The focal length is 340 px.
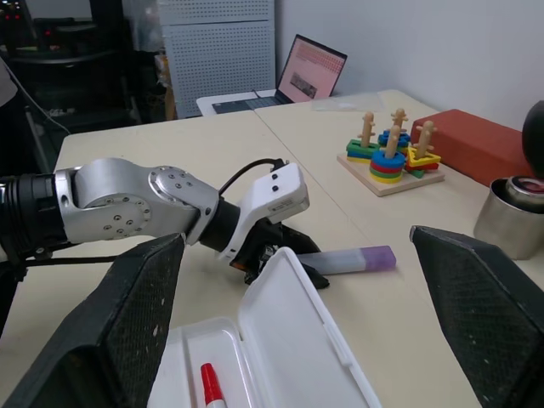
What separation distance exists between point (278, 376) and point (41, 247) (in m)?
0.206

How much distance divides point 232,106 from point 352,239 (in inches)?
35.76

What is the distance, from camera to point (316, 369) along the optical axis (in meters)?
0.212

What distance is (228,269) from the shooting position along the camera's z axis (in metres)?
0.372

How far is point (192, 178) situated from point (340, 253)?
179mm

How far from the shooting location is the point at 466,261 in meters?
0.076

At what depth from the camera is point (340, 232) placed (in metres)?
0.426

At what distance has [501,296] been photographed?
65 mm

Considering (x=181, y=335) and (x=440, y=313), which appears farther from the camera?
(x=181, y=335)

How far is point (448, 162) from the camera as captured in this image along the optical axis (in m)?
0.559

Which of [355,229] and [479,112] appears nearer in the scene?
[355,229]

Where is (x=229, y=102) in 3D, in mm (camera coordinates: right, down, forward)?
(-138, -375, 1235)

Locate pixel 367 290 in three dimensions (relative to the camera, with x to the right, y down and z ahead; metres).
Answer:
(0.105, 0.091, 0.352)

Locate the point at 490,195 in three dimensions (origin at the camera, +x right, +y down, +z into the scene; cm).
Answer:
(25.9, -1.1, 38.6)

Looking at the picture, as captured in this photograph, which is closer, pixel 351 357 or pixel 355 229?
pixel 351 357

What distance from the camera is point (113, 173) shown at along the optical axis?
0.847 ft

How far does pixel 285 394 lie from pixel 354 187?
13.42 inches

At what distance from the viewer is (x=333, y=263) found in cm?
36.3

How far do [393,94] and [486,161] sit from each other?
39.2 cm

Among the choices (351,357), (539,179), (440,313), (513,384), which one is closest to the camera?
(513,384)

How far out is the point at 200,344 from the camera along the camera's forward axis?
297 mm

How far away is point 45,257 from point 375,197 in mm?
407

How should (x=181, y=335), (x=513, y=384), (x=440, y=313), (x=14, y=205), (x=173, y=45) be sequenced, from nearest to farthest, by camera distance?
(x=513, y=384), (x=440, y=313), (x=14, y=205), (x=181, y=335), (x=173, y=45)
